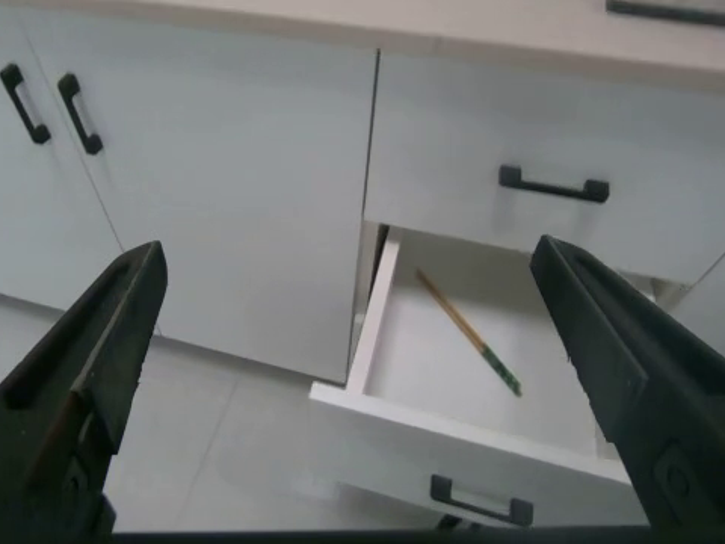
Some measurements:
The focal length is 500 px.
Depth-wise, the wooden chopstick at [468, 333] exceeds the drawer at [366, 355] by 196 millimeters.
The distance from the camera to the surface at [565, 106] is 455 millimeters.
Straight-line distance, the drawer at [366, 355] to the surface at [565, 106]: 303 millimeters.
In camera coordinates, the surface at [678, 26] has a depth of 460 millimeters.
